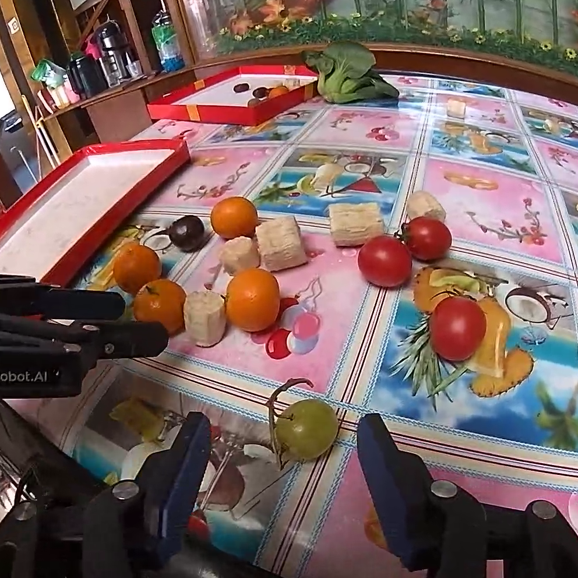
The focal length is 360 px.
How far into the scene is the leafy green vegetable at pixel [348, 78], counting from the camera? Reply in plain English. In this image, the depth of the leafy green vegetable at pixel [348, 78] is roughly 0.430 meters.
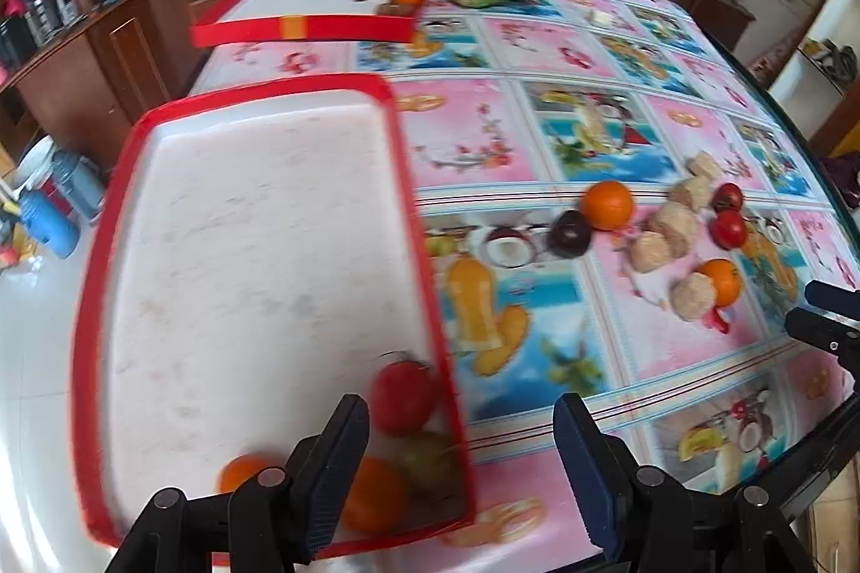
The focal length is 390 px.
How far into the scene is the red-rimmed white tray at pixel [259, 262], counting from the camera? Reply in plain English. In this image, the depth of the red-rimmed white tray at pixel [259, 262] is roughly 0.198 meters.
